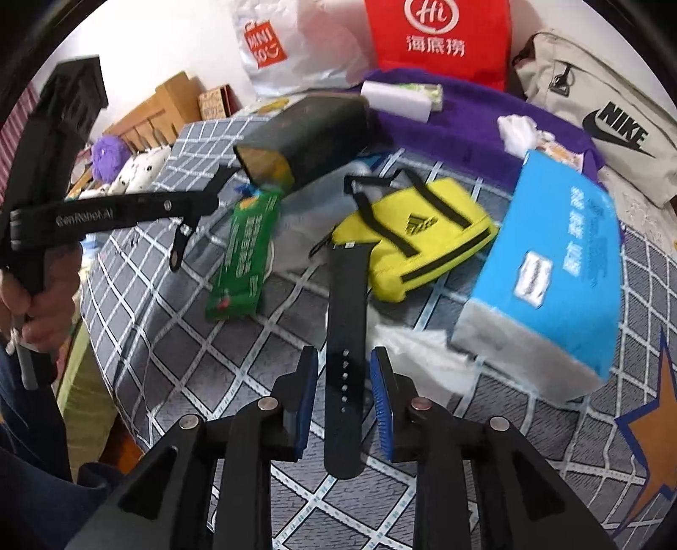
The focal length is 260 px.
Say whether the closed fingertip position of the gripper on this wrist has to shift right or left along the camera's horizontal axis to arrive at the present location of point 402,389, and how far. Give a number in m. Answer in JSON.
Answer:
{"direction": "right", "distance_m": 0.021}

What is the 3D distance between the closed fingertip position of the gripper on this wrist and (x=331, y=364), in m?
0.009

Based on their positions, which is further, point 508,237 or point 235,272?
point 235,272

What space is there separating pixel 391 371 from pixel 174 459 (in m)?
0.085

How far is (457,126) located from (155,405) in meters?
0.420

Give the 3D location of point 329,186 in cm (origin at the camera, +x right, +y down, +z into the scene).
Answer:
(-1.2, -8.4, 20.4)

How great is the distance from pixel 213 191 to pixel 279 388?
0.492 ft

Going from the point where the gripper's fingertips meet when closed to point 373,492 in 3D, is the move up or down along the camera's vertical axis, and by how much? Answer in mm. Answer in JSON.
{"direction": "down", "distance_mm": 77}

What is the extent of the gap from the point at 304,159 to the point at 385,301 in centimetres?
13.1

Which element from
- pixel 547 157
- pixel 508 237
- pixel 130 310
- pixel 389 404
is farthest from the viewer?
pixel 130 310

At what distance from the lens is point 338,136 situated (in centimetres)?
20.9

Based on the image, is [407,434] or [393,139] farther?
[393,139]

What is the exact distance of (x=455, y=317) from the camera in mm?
151

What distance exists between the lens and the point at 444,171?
217mm

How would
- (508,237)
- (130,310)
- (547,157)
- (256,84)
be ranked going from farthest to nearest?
(256,84) → (130,310) → (547,157) → (508,237)

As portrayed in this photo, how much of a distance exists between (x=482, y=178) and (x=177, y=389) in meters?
0.315

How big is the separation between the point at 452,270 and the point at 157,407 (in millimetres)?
242

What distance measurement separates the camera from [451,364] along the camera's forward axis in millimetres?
133

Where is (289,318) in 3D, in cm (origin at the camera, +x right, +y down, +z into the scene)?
(-3.6, 2.1, 16.9)

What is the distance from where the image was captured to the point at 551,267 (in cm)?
9.4

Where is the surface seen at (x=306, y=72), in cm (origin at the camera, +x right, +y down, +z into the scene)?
(-6.5, -37.9, 34.0)

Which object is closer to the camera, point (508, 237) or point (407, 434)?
point (407, 434)

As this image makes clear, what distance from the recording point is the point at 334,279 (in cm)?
13.2

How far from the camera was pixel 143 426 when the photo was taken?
5.70 inches

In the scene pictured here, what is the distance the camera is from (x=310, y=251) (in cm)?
19.3

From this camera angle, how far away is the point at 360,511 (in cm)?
10.5

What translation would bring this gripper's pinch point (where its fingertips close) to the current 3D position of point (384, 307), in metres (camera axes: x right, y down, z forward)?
(0.025, -0.024, 0.032)
